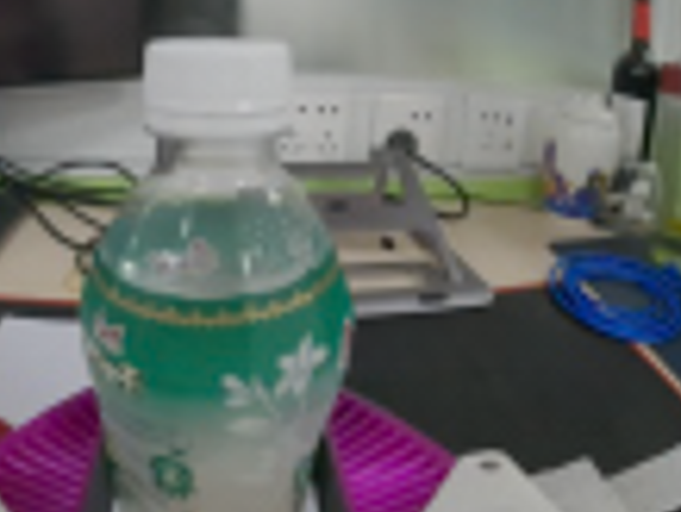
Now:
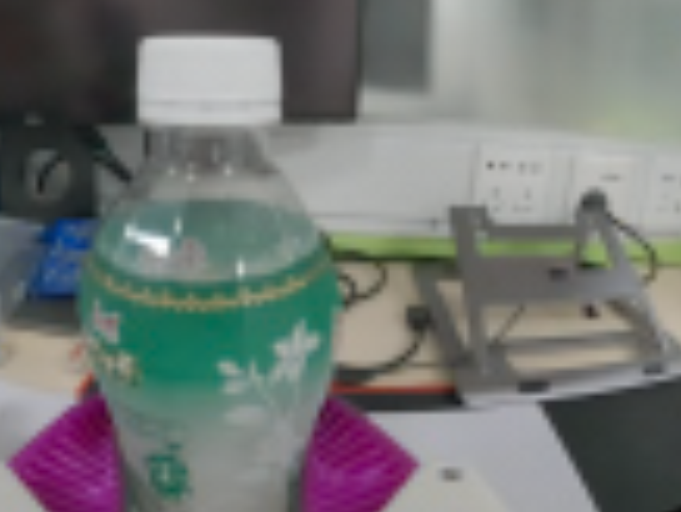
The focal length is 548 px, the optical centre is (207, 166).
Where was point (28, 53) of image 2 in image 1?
out of view
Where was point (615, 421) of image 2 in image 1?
[380, 345]
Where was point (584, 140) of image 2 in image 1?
[394, 84]
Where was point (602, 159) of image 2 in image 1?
[408, 99]
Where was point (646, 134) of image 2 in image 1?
[473, 77]
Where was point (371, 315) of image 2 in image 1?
hidden
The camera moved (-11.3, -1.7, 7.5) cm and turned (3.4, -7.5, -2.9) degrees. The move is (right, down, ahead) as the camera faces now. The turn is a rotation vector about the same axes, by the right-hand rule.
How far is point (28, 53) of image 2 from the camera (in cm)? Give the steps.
Same point in image 1: out of view, so can't triangulate
Estimated depth ≈ 41.8 cm
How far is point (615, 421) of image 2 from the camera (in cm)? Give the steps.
Same point in image 1: (380, 345)
Lens distortion: too large to triangulate
Estimated depth ≈ 25.2 cm
